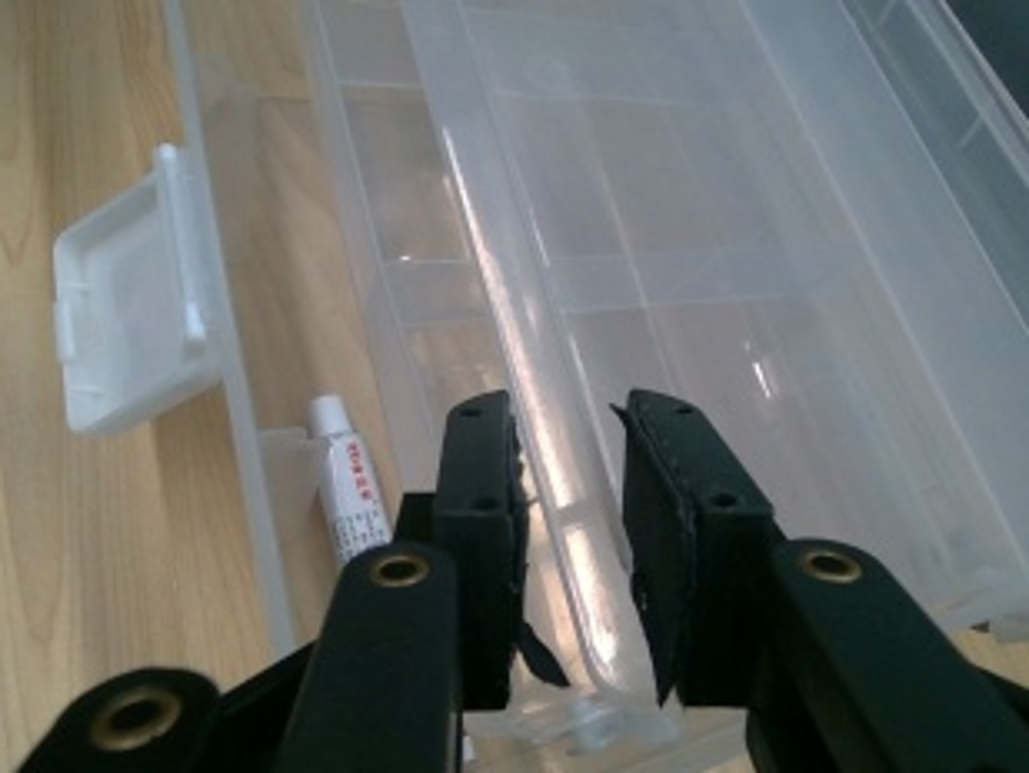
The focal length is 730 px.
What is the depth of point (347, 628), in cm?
6.2
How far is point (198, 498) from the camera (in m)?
0.256
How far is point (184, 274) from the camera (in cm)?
18.5
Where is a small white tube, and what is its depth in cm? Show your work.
Location: (351, 494)
Opposite edges: (320, 484), (371, 470)
Size in the image = sqrt((371 - 320)**2 + (484 - 470)**2) = 53 px
Real size ~ 1.8 cm
Distance = focal length * real size / size in the image = 730 * 1.8 / 53 = 24.8 cm
